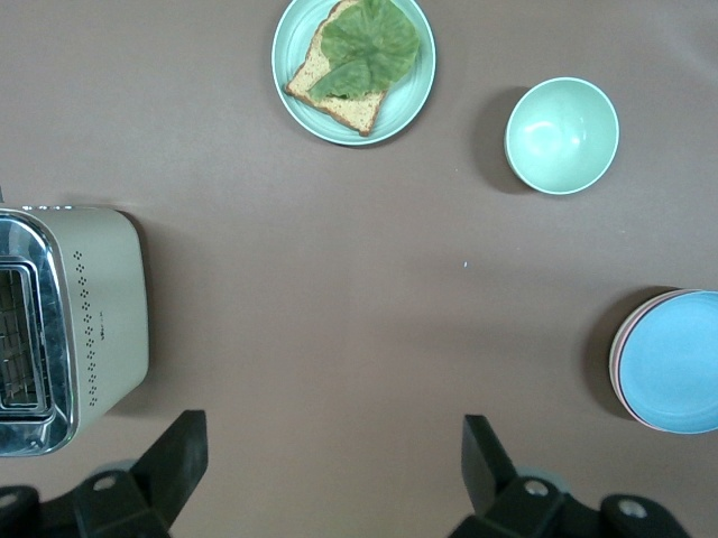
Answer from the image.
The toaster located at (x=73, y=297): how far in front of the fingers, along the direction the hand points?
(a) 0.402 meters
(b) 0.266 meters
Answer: b
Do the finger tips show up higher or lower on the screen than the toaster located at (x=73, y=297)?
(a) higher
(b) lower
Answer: b
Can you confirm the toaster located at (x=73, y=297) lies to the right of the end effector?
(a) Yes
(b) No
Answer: b
